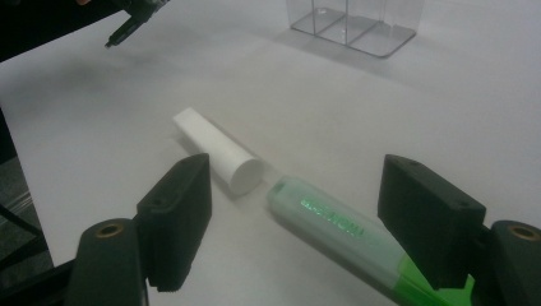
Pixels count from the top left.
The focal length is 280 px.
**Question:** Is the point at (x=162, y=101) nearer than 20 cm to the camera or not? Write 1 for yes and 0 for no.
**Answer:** 0

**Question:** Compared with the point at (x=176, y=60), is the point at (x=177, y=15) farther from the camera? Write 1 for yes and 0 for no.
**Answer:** 1

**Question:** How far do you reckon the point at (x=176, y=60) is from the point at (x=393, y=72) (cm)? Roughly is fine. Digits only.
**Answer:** 23

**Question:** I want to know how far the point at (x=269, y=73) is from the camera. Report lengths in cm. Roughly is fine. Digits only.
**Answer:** 27

